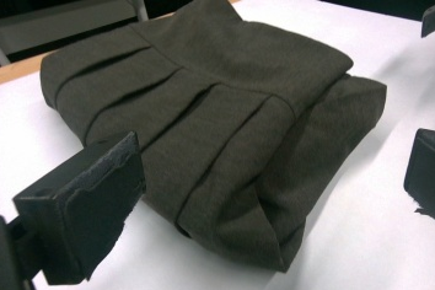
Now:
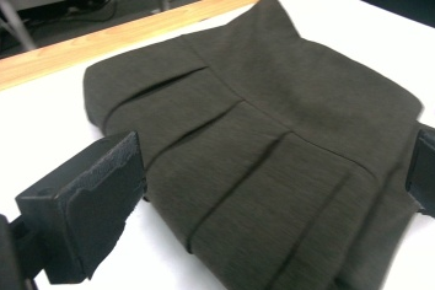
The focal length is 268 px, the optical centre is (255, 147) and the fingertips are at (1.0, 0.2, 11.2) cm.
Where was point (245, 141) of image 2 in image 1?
[178, 94]
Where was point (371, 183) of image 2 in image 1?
[284, 109]
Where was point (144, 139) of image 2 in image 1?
[88, 102]
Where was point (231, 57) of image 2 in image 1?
[175, 38]
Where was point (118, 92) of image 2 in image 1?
[68, 70]
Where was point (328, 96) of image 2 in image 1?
[260, 57]
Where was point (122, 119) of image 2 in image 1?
[70, 90]
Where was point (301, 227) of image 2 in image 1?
[218, 147]
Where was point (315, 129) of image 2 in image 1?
[244, 81]
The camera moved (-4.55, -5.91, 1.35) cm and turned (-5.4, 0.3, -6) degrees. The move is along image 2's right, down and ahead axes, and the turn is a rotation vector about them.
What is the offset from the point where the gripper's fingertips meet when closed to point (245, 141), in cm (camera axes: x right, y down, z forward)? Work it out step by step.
In image 1: (178, 94)
Lens distortion: small
Without the rotation = (178, 94) rotated by (5.4, -0.3, 6) degrees = (182, 59)
Parallax in y = 59 - 141 = -82 px
Pixels from centre = 59 - 147 = -88 px
Depth = (focal length * move down - pixels from centre * move ahead) / parallax = (268 * (-5.91) - (-88) * 1.35) / (-82) = (-1583.88 - (-118.8)) / (-82) = -1465.08 / (-82) = 17.9 cm
Right of the camera = (x - centre x) * depth / focal length = (245 - 255) * 17.9 / 268 = -0.7 cm
Down from the camera = (y - centre y) * depth / focal length = (141 - 147) * 17.9 / 268 = -0.4 cm
From the fingertips = (right, down, depth) - fingertips = (-0.7, -0.4, 17.9) - (1.0, 0.2, 11.2) = (-1.7, -0.6, 6.7) cm
Between the fingers? no
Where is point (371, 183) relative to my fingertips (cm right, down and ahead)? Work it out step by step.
In image 1: (284, 109)
Lens distortion: small
Without the rotation = (284, 109) rotated by (5.4, -0.3, 6) degrees = (288, 86)
Parallax in y = 86 - 183 = -97 px
Pixels from centre = 86 - 147 = -61 px
Depth = (focal length * move down - pixels from centre * move ahead) / parallax = (268 * (-5.91) - (-61) * 1.35) / (-97) = (-1583.88 - (-82.35)) / (-97) = -1501.53 / (-97) = 15.5 cm
Right of the camera = (x - centre x) * depth / focal length = (371 - 255) * 15.5 / 268 = 6.7 cm
Down from the camera = (y - centre y) * depth / focal length = (183 - 147) * 15.5 / 268 = 2.1 cm
From the fingertips = (right, down, depth) - fingertips = (6.7, 2.1, 15.5) - (1.0, 0.2, 11.2) = (5.7, 1.9, 4.3) cm
Between the fingers? no
